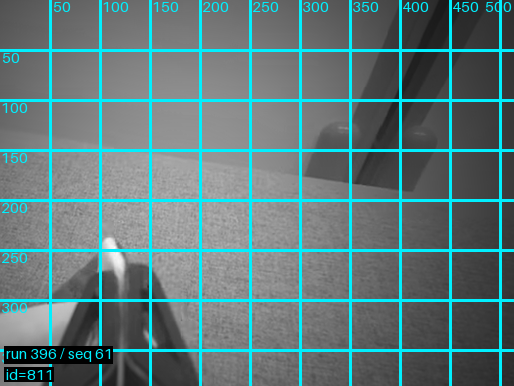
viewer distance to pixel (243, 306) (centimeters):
18.3
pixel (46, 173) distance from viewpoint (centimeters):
22.1
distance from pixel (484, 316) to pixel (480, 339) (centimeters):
1.2
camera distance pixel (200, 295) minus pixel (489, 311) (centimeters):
-3.0
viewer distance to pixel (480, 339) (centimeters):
19.9
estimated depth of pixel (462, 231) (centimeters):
24.9
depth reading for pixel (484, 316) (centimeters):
20.8
